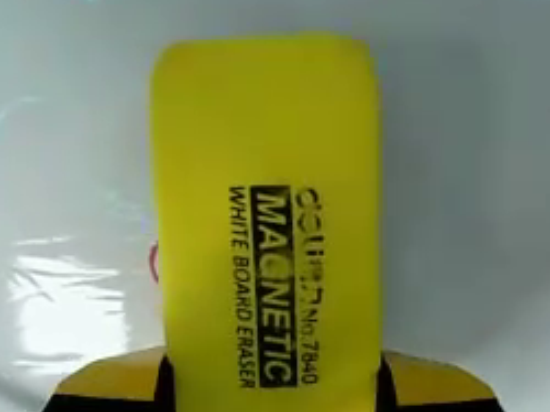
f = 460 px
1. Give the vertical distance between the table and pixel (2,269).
0.0 in
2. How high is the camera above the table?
4.8 in
